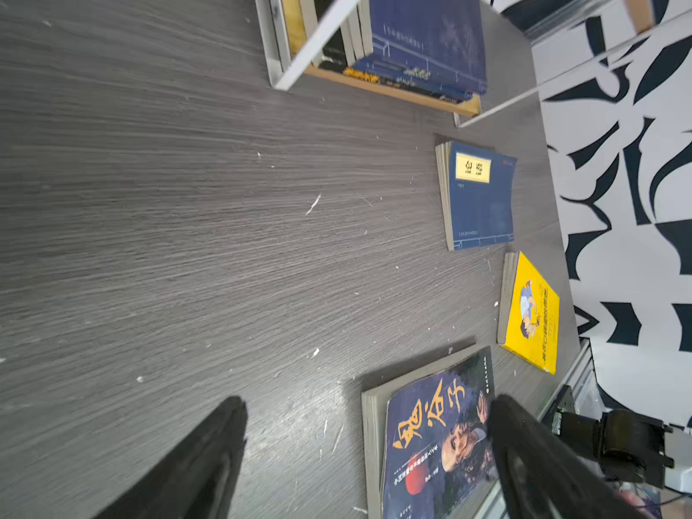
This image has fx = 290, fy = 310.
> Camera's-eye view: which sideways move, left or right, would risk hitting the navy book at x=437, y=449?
right
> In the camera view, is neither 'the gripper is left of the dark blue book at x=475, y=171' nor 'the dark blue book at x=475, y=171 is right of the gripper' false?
yes
